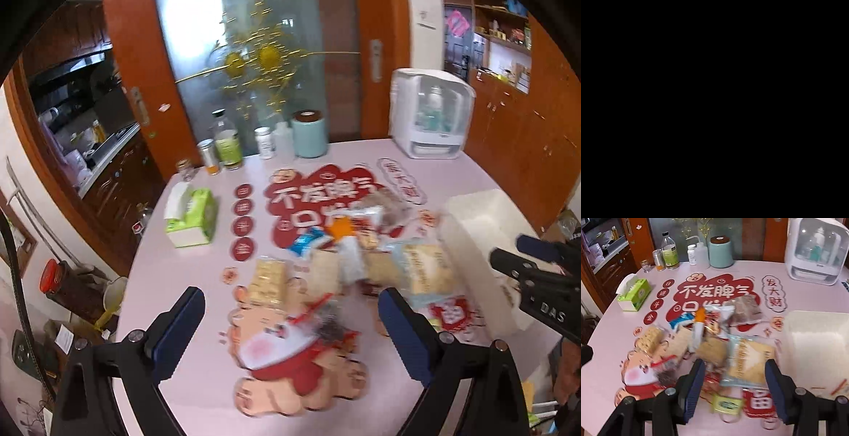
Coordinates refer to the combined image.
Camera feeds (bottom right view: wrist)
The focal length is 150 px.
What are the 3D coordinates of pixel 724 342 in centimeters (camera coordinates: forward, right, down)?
(38.5, 2.5, 4.1)

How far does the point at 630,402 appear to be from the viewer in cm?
6.9

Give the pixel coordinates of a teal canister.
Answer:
(721, 252)

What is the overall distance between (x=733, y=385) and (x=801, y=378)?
0.174 meters

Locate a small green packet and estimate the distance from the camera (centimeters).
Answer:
(727,403), 29.6 centimeters

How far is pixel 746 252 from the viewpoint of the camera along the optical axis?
71.1cm

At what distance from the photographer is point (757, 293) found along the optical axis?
1.720 ft

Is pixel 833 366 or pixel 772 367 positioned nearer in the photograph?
pixel 772 367

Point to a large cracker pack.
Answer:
[748,363]

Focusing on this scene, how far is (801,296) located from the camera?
0.493 meters

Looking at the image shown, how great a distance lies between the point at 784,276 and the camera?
1.902 ft

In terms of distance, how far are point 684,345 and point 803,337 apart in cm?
34.4

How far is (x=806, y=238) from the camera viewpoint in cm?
41.8

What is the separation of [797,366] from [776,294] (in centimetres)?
29.0

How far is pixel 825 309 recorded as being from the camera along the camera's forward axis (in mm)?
439

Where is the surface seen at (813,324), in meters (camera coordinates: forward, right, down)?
(0.360, 0.280, -0.006)

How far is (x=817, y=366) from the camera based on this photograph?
12.65 inches

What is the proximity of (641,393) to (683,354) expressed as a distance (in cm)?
16.7

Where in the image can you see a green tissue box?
(634, 294)

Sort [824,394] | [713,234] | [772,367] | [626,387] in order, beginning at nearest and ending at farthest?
[772,367]
[824,394]
[626,387]
[713,234]

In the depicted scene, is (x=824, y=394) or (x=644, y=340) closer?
(x=824, y=394)

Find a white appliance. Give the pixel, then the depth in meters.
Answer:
[817, 250], 0.442 meters
